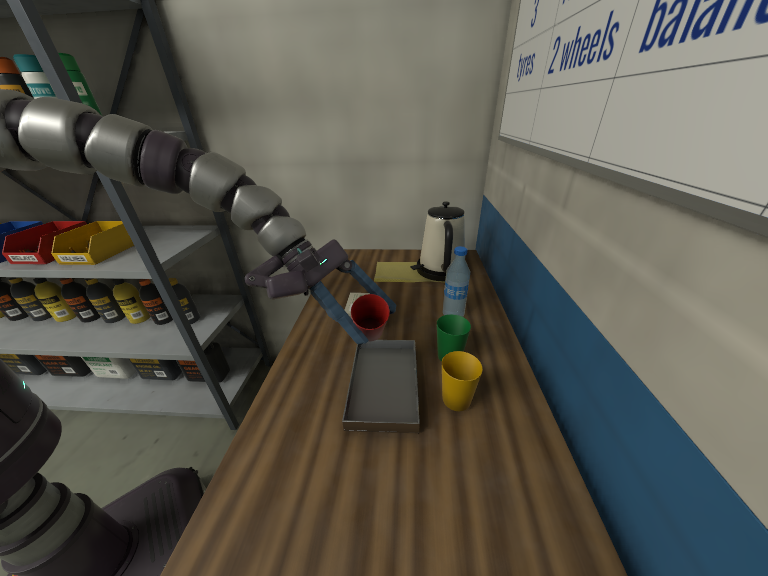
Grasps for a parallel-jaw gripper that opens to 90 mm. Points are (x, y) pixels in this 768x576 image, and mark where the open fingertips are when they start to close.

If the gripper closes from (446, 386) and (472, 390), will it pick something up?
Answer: No

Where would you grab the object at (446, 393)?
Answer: [[437, 384], [482, 391]]

